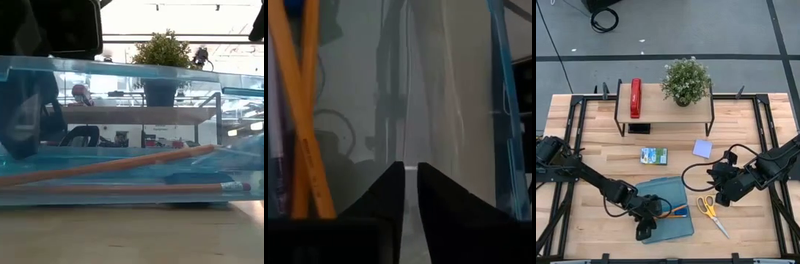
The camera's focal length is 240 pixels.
To aim the arm at the purple pen @ x=272, y=110, jog it 6.4 centimetres to the left and 2.9 centimetres up.
The estimated depth of the purple pen @ x=272, y=110 from the camera is 10.6 centimetres.
